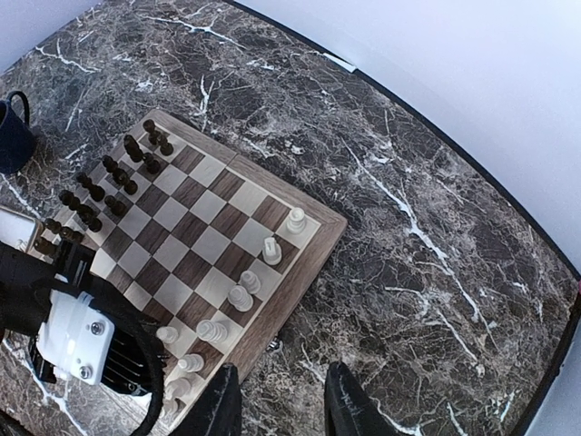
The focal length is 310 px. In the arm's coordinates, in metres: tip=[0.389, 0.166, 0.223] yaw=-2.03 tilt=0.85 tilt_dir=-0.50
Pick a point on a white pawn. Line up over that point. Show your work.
White pawn: at (192, 362)
Going straight down, the gripper lands at: (273, 354)
Error right in the picture ~ -0.071 m
Error up in the picture ~ -0.010 m
Picture right, in the arm's axes = (cos(yaw), sin(yaw)) = (cos(-2.03), sin(-2.03)) = (-0.443, -0.896)
Picture up, in the arm's axes = (-sin(yaw), cos(yaw)) = (0.896, -0.443)
Move = error right * picture right + error up * picture up = -0.071 * (-0.443, -0.896) + (-0.010) * (0.896, -0.443) = (0.022, 0.068) m
Target = tip + move = (0.389, 0.166) + (0.022, 0.068) = (0.411, 0.234) m
Distance to move = sqrt(0.022**2 + 0.068**2) = 0.071 m
Lined up already (within 0.02 m)? 0.071 >= 0.02, so no
